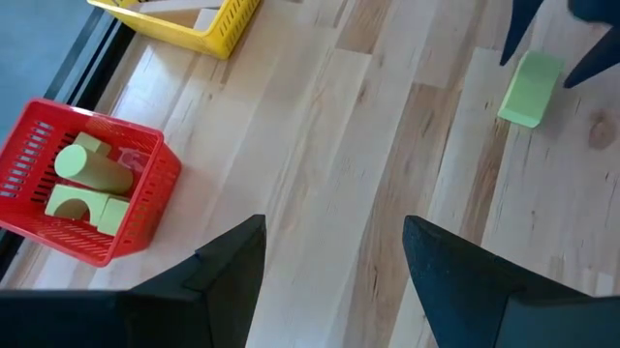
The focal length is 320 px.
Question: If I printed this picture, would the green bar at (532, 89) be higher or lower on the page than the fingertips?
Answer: higher

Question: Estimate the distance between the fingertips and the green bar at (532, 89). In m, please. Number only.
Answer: 0.241

